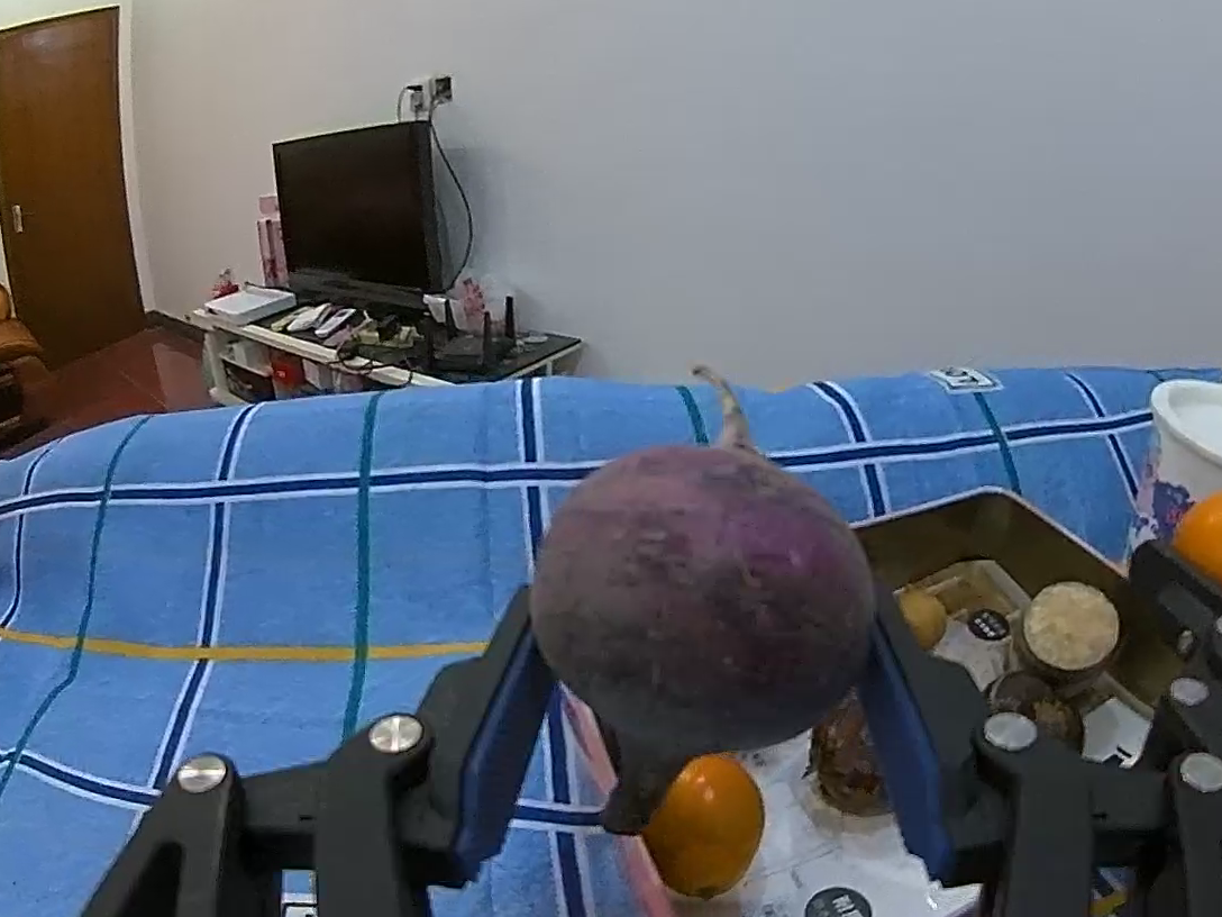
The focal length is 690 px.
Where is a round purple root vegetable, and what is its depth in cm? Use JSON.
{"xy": [700, 599], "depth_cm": 8.1}
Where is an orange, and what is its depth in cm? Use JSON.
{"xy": [707, 827], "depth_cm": 15.9}
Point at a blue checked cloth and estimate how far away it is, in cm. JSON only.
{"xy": [251, 583], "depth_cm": 25.2}
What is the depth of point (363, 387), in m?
1.48
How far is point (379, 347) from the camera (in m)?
1.49
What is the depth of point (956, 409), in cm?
33.9
